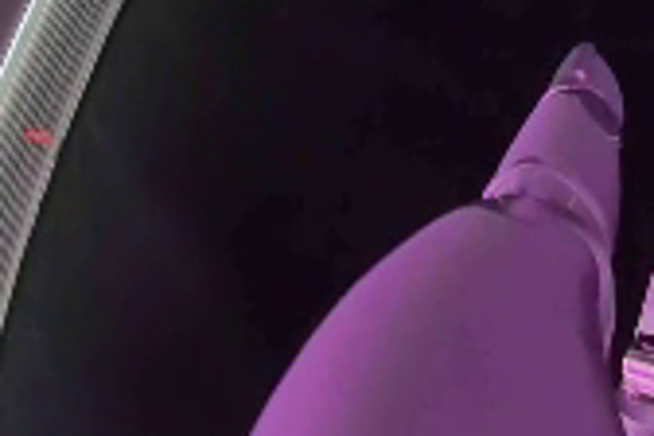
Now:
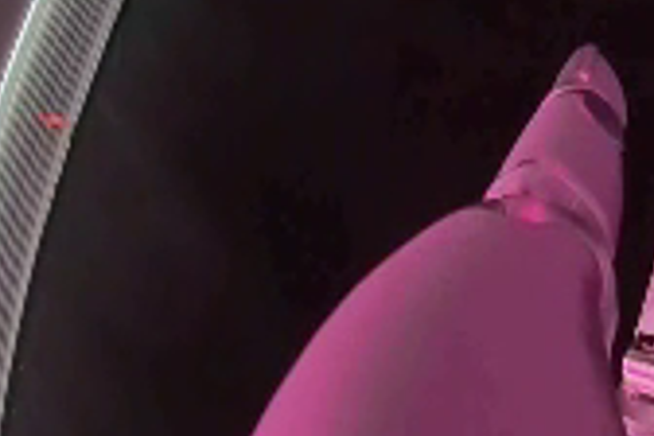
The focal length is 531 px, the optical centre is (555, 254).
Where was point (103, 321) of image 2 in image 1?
[82, 343]
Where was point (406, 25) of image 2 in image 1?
[394, 68]
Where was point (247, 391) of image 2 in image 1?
[224, 426]
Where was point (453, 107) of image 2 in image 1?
[437, 154]
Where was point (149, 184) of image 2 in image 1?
[133, 209]
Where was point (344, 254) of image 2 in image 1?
[324, 297]
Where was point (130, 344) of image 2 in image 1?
[109, 369]
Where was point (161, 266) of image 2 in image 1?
[142, 293]
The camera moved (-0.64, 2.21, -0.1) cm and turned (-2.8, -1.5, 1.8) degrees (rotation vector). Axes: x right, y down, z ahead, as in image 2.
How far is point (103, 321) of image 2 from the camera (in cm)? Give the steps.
Match in image 1: (82, 343)
Lens distortion: too large to triangulate
Depth ≈ 79.0 cm
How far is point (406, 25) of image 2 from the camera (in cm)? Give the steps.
Match in image 1: (394, 68)
Lens distortion: too large to triangulate
Depth ≈ 73.2 cm
